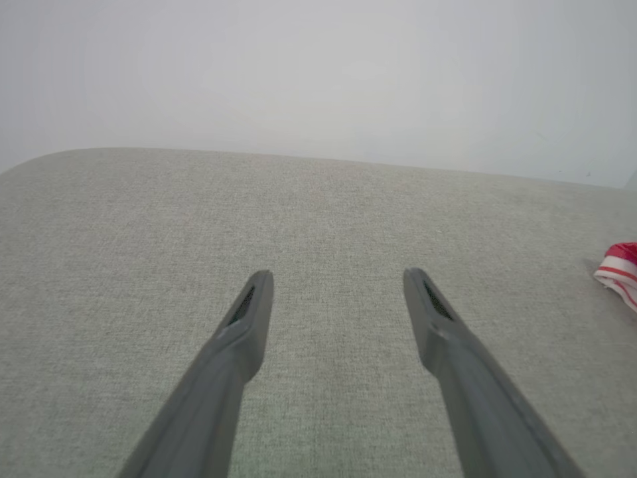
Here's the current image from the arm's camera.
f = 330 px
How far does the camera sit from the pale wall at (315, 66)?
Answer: 50.5 cm
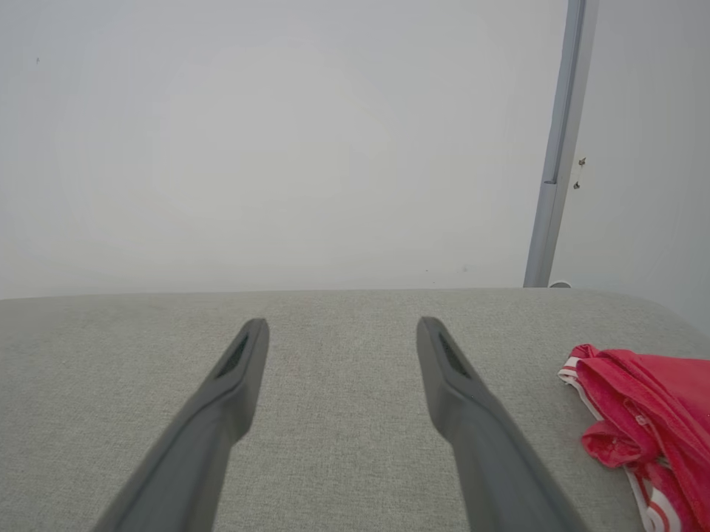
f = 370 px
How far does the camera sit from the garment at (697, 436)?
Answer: 19.9 cm
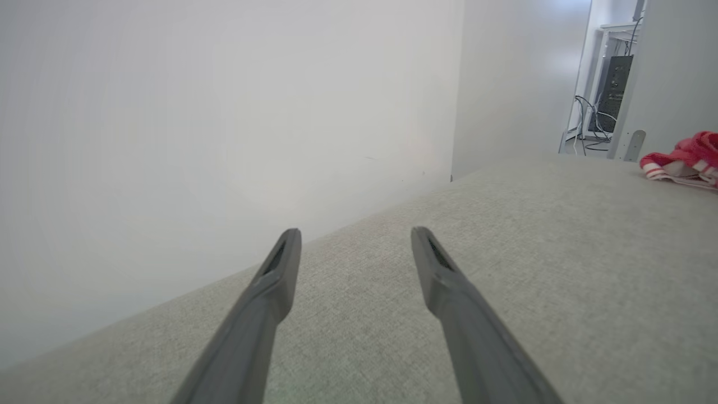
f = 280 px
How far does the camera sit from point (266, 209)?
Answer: 39.7 cm
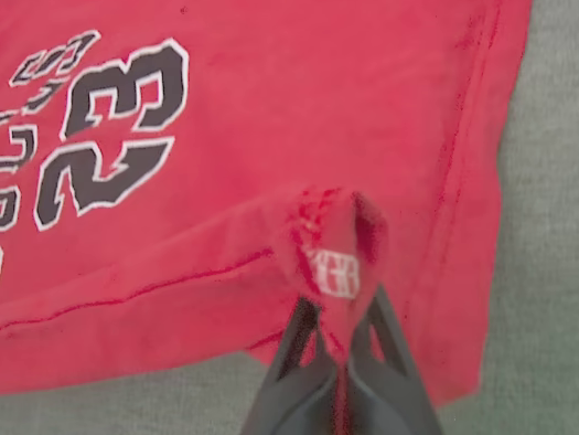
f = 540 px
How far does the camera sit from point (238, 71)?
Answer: 22.9 cm
